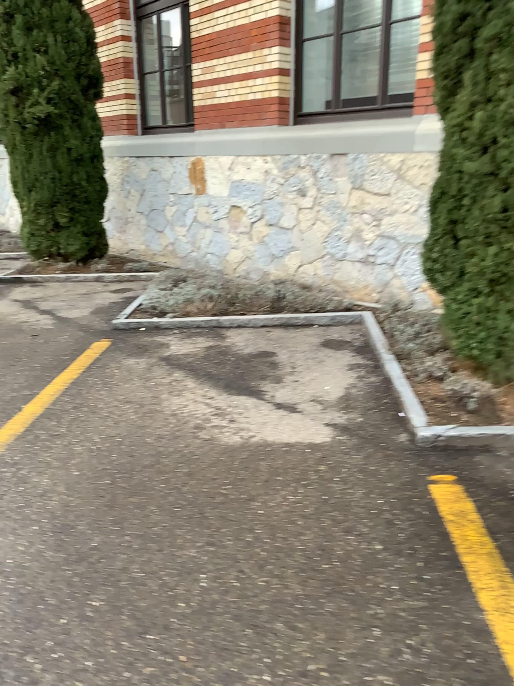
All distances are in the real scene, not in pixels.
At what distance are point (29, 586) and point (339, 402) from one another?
2.00 meters

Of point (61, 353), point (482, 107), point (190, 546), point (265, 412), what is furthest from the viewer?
point (61, 353)

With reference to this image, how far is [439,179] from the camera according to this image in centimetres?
308

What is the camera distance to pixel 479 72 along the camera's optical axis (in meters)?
2.70

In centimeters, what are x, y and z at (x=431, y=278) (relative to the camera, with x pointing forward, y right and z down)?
(327, 101, -33)

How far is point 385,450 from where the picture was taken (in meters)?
2.86

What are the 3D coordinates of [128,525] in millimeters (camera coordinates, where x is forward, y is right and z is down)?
(2348, -528, 786)

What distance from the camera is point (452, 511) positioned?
2336 millimetres

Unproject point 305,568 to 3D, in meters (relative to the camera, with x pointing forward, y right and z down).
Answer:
(2.06, 0.18, 0.85)

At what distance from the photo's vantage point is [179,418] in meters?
3.34

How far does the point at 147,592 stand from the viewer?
1.98 metres

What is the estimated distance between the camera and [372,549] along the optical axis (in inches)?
84.5

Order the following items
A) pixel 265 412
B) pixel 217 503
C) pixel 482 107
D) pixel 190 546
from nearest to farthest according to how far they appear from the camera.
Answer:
pixel 190 546
pixel 217 503
pixel 482 107
pixel 265 412

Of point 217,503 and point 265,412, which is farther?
point 265,412

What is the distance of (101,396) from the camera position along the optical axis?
369cm

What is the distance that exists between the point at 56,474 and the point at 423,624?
5.93ft

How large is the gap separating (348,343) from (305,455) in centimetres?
179

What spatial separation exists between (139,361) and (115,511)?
1968mm

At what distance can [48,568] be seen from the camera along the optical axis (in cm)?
212

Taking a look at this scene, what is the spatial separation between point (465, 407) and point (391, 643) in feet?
5.22

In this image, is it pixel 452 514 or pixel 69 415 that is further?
pixel 69 415

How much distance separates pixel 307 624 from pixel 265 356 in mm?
2626

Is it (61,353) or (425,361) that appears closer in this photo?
(425,361)
